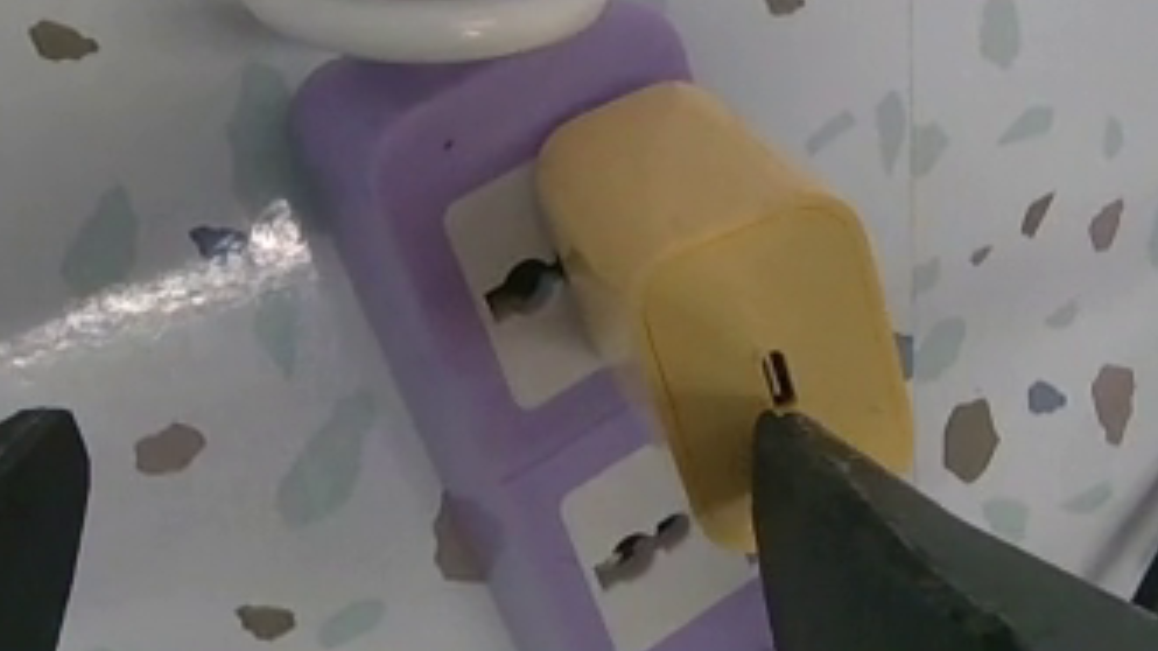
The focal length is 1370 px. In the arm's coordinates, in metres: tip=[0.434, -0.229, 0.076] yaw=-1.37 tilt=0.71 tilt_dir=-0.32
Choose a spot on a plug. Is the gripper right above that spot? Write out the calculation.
Plug: pixel (725, 278)
Going straight down, the gripper lands at: (263, 281)
Gap right in the image ≈ 0.029 m
Gap up in the image ≈ 0.019 m
Image right, in the arm's axes = (cos(yaw), sin(yaw)) = (cos(-1.37), sin(-1.37)) = (0.199, -0.980)
Image up, in the arm's axes = (-sin(yaw), cos(yaw)) = (0.980, 0.199)
Move = gap right × image right + gap up × image up = 0.029 × (0.199, -0.980) + 0.019 × (0.980, 0.199) = (0.024, -0.025) m
Goal = tip + move = (0.434, -0.229) + (0.024, -0.025) = (0.458, -0.254) m
Distance to move = √(0.024² + (-0.025)²) = 0.035 m
Lined up (within 0.02 m)? 0.035 ≥ 0.02, so no
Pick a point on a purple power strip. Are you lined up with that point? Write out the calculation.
Purple power strip: pixel (641, 621)
Going straight down, the gripper lands at: (263, 281)
Gap right in the image ≈ 0.050 m
Gap up in the image ≈ -0.053 m
Image right, in the arm's axes = (cos(yaw), sin(yaw)) = (cos(-1.37), sin(-1.37)) = (0.199, -0.980)
Image up, in the arm's axes = (-sin(yaw), cos(yaw)) = (0.980, 0.199)
Move = gap right × image right + gap up × image up = 0.050 × (0.199, -0.980) + (-0.053) × (0.980, 0.199) = (-0.042, -0.060) m
Goal = tip + move = (0.434, -0.229) + (-0.042, -0.060) = (0.392, -0.289) m
Distance to move = √((-0.042)² + (-0.060)²) = 0.073 m
Lined up (within 0.02 m)? 0.073 ≥ 0.02, so no
